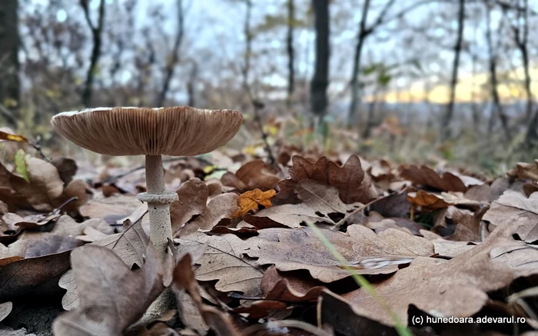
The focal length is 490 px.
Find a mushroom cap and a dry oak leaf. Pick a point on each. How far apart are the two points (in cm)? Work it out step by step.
Mushroom cap: pixel (149, 129), depth ≈ 29.2 cm
Dry oak leaf: pixel (347, 244), depth ≈ 31.9 cm
Difference across the image ≈ 14.4 cm
Depth difference = 31.9 - 29.2 = 2.7 cm
Straight-line distance = √(difference across the image² + depth difference²) = √(14.4² + 2.7²) = 14.7 cm
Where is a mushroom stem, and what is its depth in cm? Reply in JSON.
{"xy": [157, 204], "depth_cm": 32.5}
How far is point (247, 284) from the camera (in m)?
0.287
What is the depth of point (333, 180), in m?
0.410
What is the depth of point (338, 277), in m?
0.273
